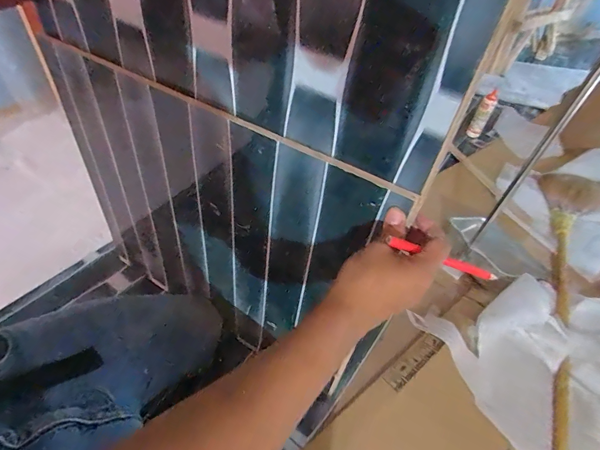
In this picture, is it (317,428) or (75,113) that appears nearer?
(75,113)

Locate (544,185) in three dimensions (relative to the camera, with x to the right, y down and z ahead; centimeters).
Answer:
(84.2, -13.7, 118.0)

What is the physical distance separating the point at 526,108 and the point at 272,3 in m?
1.871

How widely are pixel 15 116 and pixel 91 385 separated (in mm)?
1240

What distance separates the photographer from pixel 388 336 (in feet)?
2.641

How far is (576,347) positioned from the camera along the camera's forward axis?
0.766 metres

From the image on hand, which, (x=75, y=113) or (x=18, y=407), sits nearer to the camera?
(x=18, y=407)

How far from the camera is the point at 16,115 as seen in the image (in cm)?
123.2

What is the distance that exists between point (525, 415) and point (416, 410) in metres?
0.223

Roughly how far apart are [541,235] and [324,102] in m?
1.041

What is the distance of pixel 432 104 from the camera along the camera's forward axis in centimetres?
29.3

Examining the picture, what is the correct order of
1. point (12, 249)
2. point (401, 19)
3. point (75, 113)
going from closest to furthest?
point (401, 19) → point (75, 113) → point (12, 249)

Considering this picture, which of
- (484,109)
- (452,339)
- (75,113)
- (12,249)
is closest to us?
(75,113)

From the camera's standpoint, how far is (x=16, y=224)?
3.897 ft

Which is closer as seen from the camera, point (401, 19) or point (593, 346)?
point (401, 19)

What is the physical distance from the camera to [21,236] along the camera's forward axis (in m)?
1.190

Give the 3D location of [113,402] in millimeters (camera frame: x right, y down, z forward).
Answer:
(-237, 226, 437)

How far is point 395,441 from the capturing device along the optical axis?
659 mm

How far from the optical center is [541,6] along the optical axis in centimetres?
193.1

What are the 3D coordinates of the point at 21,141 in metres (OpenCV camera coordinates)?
(-0.982, -0.295, 1.213)

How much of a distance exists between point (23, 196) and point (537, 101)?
2280 millimetres

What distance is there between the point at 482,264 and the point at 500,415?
0.338 metres

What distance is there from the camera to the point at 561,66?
2.075m
